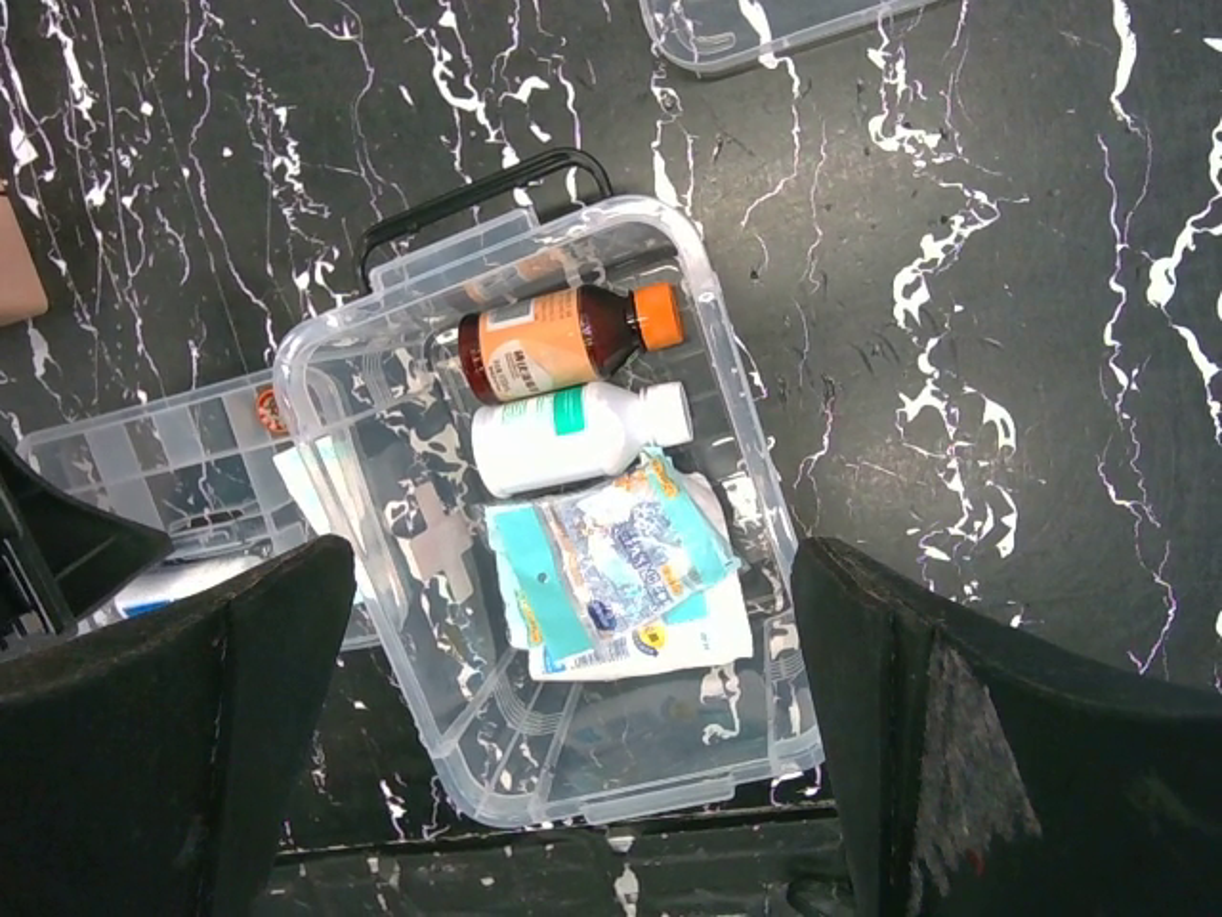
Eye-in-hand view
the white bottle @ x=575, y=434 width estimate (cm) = 4.2
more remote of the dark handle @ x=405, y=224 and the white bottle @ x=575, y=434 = white bottle
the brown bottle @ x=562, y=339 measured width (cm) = 4.1
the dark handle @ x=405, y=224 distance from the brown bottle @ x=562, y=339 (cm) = 8.0
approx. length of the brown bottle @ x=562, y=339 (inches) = 3.9
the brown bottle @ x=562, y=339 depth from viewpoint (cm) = 33.2
